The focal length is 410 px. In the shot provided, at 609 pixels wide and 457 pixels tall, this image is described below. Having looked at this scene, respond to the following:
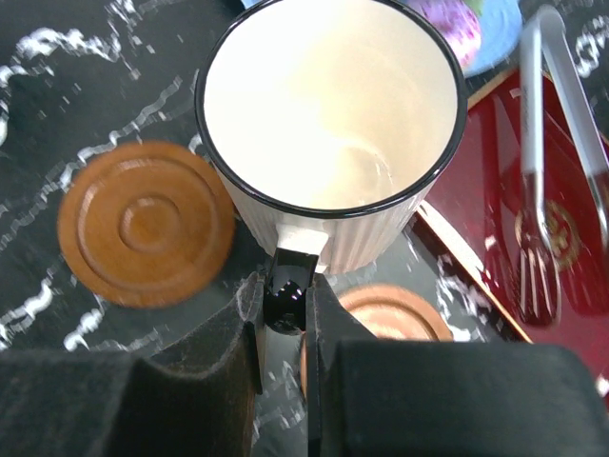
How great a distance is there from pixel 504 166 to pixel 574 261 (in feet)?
0.301

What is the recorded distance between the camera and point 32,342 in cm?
25.4

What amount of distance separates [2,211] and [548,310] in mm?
366

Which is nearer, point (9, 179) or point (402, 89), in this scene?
point (402, 89)

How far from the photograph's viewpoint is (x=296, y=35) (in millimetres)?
143

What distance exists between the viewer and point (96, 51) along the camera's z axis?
298 mm

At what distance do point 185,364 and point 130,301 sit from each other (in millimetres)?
207

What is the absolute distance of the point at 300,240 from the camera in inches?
5.15

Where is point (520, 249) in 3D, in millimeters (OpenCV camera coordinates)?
(161, 16, 305)

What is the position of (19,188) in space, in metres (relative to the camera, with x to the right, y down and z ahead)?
(-0.187, -0.027, 0.271)

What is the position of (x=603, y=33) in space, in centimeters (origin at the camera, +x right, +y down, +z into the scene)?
(27.5, -17.9, 37.3)

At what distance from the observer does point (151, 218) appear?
0.891 ft

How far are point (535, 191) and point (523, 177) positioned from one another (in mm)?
15

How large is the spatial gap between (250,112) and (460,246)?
0.220 meters

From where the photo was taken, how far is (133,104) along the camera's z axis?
29.4cm

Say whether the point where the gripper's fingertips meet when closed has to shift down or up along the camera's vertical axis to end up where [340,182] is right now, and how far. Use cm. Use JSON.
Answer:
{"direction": "up", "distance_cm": 3.6}

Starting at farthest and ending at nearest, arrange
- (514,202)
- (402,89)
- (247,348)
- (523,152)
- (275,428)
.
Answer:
(514,202)
(523,152)
(275,428)
(402,89)
(247,348)

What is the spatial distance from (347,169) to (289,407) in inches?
7.23

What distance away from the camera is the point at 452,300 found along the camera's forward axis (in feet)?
0.984

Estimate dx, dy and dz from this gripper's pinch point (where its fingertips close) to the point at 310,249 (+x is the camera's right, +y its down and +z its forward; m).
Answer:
(0.008, -0.012, -0.019)

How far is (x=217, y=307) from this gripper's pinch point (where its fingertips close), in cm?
14.0

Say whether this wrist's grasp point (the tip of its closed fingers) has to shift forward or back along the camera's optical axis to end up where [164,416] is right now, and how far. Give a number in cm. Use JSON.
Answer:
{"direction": "back", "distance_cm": 10.5}

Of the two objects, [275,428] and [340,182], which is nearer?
[340,182]

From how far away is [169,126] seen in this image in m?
0.295

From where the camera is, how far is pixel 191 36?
0.311 m

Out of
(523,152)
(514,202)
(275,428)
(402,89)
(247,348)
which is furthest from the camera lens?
(514,202)

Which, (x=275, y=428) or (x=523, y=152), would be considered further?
(x=523, y=152)
